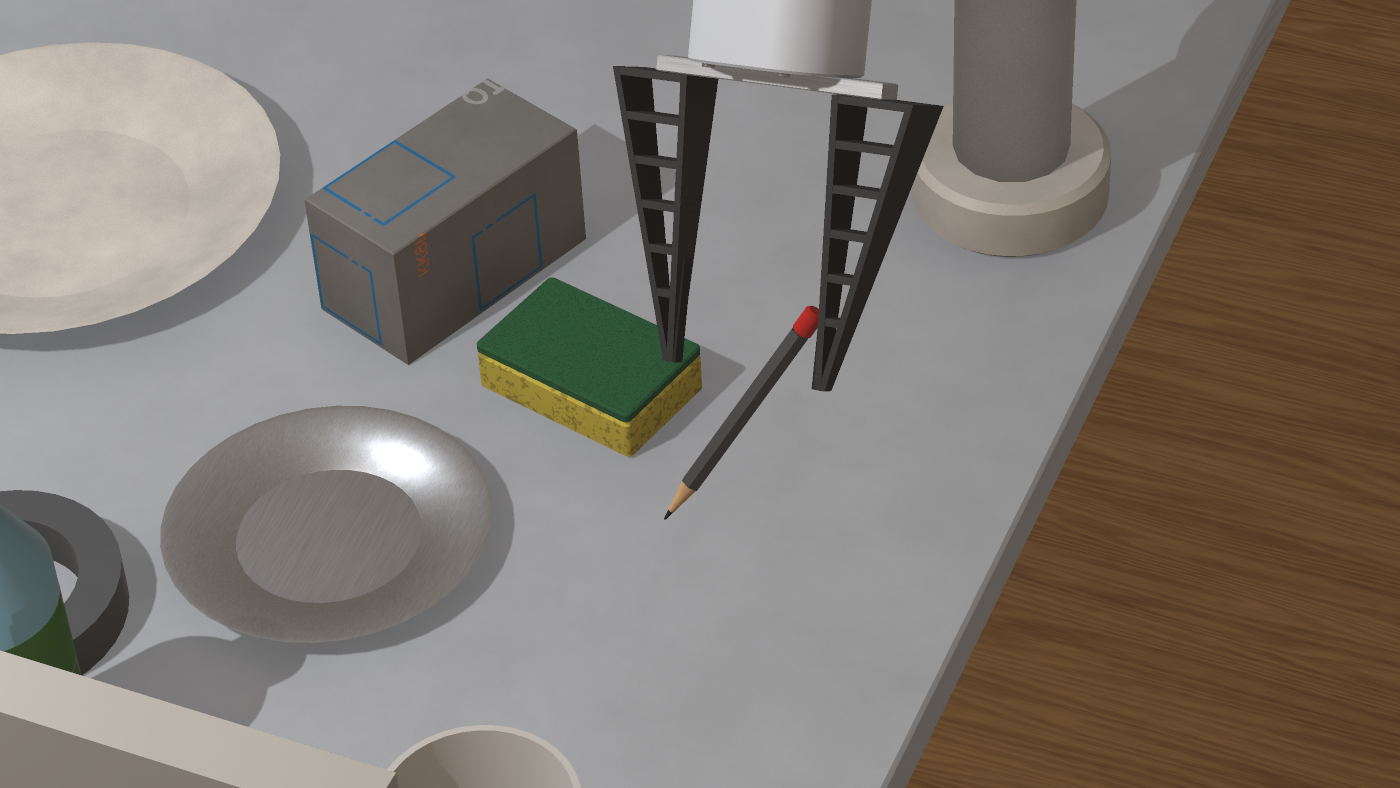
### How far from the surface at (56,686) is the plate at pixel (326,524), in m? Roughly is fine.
roughly 0.7 metres

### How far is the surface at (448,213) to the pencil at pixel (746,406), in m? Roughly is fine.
roughly 0.4 metres

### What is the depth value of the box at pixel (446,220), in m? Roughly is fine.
roughly 1.7 metres

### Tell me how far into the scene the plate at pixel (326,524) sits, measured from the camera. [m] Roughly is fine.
roughly 1.6 metres

